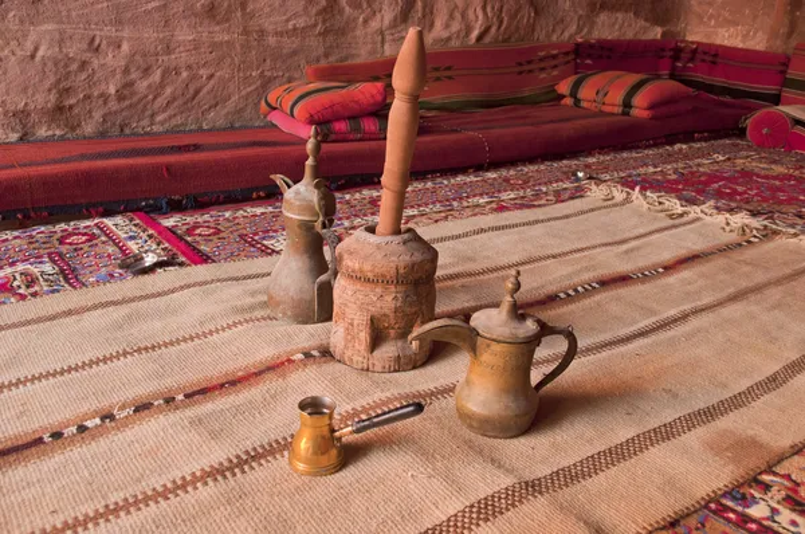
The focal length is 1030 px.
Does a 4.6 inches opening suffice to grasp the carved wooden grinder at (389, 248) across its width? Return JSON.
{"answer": false}
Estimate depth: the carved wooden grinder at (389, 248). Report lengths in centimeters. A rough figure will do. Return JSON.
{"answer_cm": 170}
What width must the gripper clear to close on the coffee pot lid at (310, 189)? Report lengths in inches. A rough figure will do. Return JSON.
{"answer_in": 3}
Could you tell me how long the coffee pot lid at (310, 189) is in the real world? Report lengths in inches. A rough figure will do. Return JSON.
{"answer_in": 6}
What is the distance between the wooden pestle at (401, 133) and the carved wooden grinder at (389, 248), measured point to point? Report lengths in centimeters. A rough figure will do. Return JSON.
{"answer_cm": 19}
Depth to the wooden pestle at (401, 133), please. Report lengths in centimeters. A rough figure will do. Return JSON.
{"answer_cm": 168}
